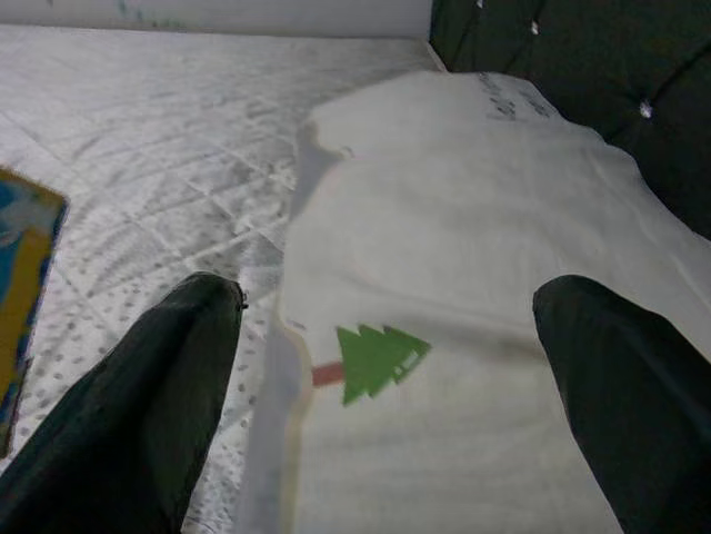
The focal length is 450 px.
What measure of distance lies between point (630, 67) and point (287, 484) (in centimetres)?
46.7

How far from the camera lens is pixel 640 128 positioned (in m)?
0.412

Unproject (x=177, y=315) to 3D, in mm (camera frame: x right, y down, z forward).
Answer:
(-29, 8, 73)

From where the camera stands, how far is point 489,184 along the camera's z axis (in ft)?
0.956

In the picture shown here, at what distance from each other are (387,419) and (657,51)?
0.407 metres

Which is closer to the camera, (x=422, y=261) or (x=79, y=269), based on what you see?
(x=422, y=261)

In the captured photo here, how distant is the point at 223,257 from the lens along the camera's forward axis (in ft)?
1.626

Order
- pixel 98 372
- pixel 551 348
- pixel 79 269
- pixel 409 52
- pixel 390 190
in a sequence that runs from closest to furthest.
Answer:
pixel 98 372, pixel 551 348, pixel 390 190, pixel 79 269, pixel 409 52

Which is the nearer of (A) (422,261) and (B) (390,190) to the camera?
(A) (422,261)

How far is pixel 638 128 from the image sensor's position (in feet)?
1.362

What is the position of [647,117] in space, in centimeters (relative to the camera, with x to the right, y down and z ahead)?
(26.3, -13.2, 40.4)

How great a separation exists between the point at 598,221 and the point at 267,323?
0.955ft

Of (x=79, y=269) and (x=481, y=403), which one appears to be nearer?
(x=481, y=403)

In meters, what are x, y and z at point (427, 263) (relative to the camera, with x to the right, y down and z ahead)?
(0.039, -0.001, 0.249)

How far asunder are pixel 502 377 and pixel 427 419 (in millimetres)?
38

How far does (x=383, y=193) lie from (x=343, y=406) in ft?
0.515

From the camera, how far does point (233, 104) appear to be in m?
0.848

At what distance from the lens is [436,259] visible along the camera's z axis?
249 mm

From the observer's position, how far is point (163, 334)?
0.069 meters

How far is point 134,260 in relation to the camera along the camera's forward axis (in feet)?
1.578

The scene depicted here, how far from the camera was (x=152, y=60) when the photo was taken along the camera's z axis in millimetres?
1038

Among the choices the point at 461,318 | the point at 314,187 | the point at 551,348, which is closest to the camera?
the point at 551,348

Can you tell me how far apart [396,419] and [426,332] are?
44 millimetres
